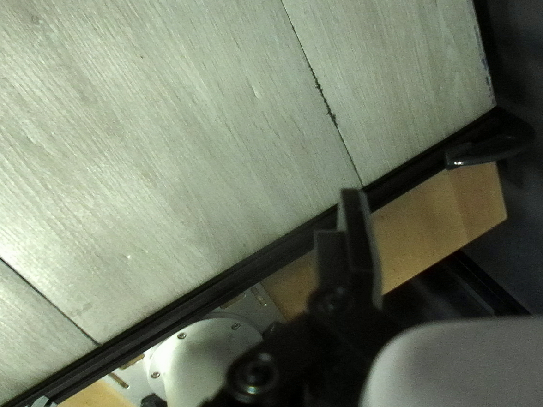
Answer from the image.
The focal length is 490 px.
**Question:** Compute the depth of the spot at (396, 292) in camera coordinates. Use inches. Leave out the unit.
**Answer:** 36.3

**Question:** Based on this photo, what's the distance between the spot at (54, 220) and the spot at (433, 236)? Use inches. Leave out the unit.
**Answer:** 15.6

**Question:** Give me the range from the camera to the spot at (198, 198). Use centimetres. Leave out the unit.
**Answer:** 45.9

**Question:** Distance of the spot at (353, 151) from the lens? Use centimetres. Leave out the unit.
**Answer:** 48.3

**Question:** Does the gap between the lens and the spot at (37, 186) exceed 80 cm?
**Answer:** Nope

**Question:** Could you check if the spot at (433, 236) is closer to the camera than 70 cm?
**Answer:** Yep

